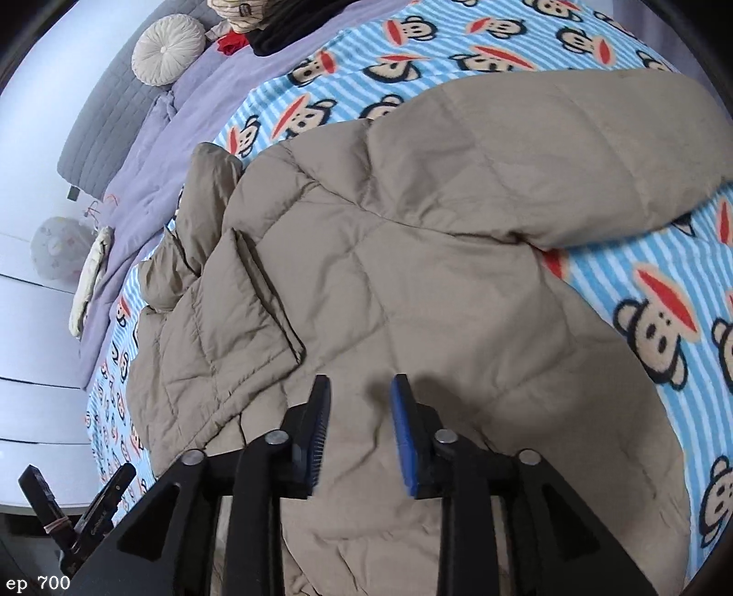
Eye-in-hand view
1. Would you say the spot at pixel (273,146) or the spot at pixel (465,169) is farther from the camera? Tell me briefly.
It would be the spot at pixel (273,146).
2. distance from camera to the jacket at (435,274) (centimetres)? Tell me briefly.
I'd say 15.1cm.
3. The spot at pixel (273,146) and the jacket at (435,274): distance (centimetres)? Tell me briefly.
Close to 21.1cm.
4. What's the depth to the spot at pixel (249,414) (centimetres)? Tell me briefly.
It's 21.2cm away.
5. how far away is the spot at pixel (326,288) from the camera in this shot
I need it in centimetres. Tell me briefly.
19.0cm or so.
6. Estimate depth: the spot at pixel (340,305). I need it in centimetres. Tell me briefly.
Somewhere near 18.2cm.
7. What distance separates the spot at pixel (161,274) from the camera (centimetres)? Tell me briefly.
Its depth is about 27.7cm.
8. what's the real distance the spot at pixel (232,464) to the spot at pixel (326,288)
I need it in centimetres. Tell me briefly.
It's about 13.6cm.
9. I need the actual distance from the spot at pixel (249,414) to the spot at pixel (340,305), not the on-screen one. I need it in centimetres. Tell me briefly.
I get 12.2cm.
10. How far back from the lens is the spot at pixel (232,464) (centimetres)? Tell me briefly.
Estimated at 7.0cm.
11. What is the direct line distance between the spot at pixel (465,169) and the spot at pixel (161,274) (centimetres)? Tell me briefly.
33.1cm or so.
